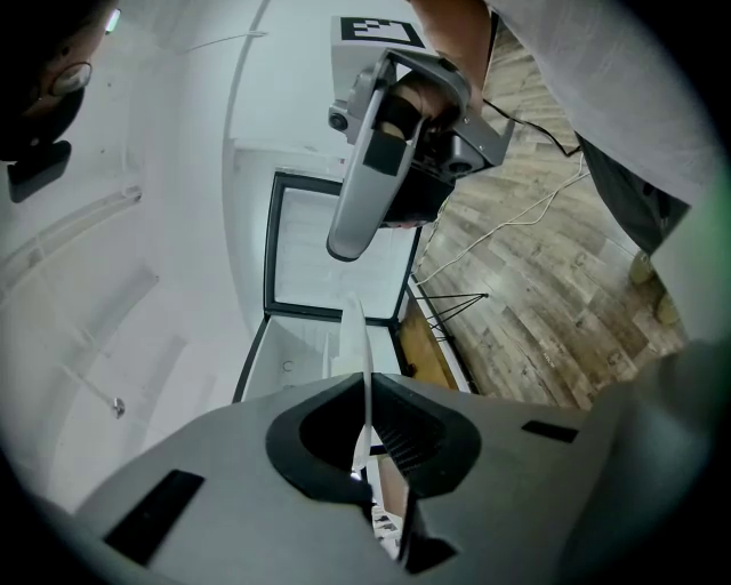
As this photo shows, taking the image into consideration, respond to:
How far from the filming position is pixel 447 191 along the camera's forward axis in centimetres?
14.4

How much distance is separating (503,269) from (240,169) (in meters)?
3.286

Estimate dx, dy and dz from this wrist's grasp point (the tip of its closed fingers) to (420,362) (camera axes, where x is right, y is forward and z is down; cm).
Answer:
(17.7, 44.7, 19.4)

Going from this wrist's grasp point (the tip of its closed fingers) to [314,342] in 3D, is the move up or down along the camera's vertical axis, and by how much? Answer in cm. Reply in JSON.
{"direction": "down", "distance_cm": 15.8}

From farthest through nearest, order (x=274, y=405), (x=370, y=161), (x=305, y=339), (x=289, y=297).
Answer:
(x=305, y=339)
(x=289, y=297)
(x=370, y=161)
(x=274, y=405)

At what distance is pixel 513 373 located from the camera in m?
0.903

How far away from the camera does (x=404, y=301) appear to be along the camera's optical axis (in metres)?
0.732

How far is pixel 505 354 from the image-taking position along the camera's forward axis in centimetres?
99.9

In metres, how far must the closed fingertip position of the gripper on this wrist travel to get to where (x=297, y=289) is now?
0.539

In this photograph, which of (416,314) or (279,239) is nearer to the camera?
(279,239)

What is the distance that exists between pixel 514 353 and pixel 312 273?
4.393 feet

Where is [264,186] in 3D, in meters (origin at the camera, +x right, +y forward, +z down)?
(-1.468, 2.033, -1.498)

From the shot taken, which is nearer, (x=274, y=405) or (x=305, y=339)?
(x=274, y=405)

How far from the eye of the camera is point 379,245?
59.1 cm

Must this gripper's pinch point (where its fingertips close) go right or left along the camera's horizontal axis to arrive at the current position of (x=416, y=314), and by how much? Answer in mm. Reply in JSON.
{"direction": "right", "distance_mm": 178}

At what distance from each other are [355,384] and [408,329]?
2.010ft

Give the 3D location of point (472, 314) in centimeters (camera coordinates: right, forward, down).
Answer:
(91.8, 136.7, 20.5)

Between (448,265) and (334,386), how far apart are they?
6.288 ft

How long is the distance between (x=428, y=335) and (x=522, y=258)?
102.0 cm

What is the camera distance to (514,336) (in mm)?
956

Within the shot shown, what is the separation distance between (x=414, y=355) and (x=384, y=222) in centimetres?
57.3

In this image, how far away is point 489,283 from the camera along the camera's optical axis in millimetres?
1222

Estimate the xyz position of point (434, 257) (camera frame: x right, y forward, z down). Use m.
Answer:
(0.823, 2.010, -0.413)

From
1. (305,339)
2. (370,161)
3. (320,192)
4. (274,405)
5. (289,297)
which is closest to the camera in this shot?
(274,405)

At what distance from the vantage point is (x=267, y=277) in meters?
0.538

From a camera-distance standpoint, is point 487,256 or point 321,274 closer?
point 321,274

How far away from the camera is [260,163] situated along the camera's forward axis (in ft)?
6.146
